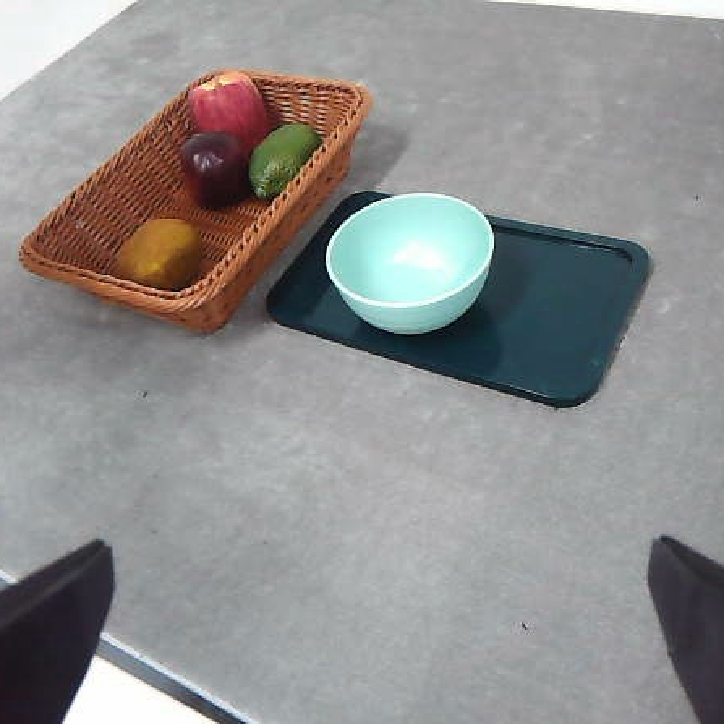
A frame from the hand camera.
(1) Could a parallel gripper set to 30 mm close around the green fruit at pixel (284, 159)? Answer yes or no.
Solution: no
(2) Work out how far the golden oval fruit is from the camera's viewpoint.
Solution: 567 mm
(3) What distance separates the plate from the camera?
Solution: 535 mm
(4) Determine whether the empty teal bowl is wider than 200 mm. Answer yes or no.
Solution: no
